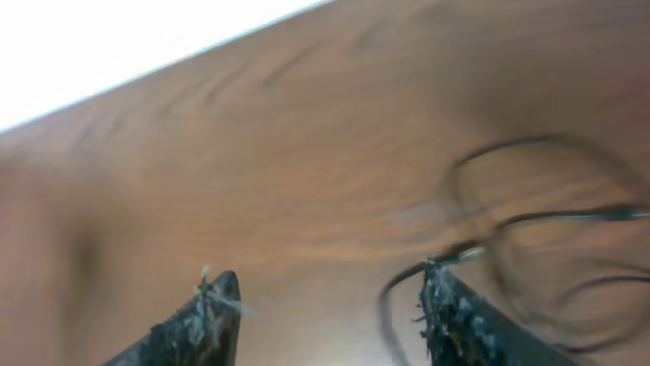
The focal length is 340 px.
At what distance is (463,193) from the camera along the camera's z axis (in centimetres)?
32.2

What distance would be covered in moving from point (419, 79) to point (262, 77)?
21.5 cm

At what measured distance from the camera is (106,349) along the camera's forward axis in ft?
1.463

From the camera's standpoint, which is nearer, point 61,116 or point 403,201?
point 403,201

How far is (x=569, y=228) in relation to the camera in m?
0.281

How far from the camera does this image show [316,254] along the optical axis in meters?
0.363

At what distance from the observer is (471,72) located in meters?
0.350

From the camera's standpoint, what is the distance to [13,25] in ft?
1.513

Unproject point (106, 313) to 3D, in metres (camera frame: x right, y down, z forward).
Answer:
(-0.305, 0.182, 0.463)

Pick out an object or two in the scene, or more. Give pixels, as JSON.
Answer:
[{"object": "black cable", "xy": [533, 218]}]

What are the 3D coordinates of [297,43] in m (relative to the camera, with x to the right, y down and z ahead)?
(-0.038, -0.191, 0.457)

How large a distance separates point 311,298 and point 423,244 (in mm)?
128

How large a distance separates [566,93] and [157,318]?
20.50 inches

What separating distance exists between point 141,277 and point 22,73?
1.377 ft

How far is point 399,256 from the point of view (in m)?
0.329

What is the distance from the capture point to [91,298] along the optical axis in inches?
18.98

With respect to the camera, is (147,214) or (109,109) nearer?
(147,214)

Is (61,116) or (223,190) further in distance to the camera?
(61,116)
